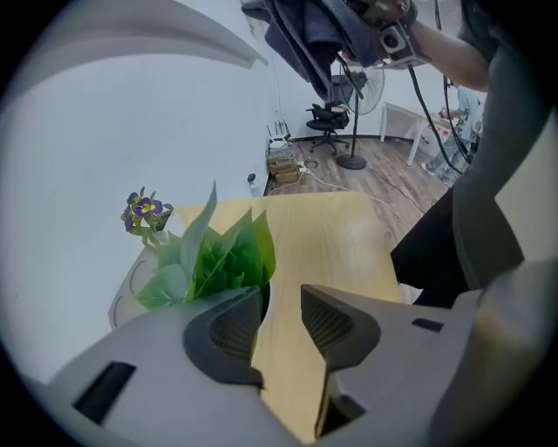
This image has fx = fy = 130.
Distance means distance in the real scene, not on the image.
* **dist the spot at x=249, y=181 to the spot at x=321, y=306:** 1.1 m.
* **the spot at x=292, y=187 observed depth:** 1.5 m.
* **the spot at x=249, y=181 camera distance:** 1.1 m.
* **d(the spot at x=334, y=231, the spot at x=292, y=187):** 1.3 m.
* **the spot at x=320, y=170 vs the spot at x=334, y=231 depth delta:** 1.3 m.
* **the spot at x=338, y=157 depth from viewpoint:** 1.7 m.
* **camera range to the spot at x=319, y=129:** 1.7 m.
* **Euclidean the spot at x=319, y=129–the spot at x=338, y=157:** 0.5 m.
